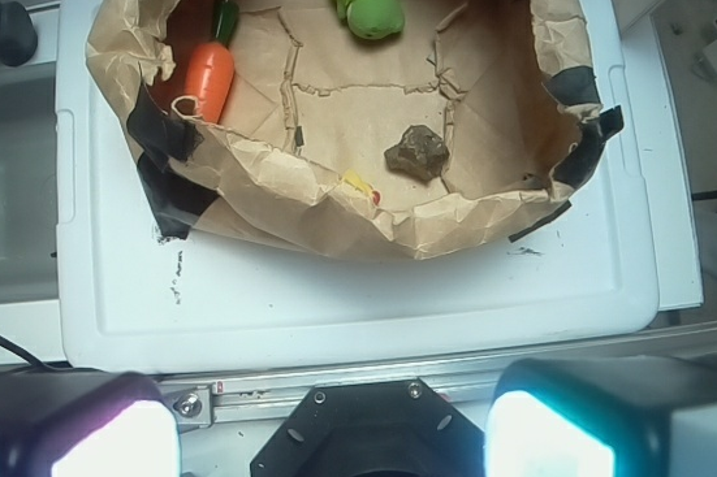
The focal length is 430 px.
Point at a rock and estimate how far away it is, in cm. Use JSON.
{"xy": [417, 150], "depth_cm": 28.7}
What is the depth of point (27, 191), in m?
0.364
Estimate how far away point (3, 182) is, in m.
0.368
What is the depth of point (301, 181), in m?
0.194
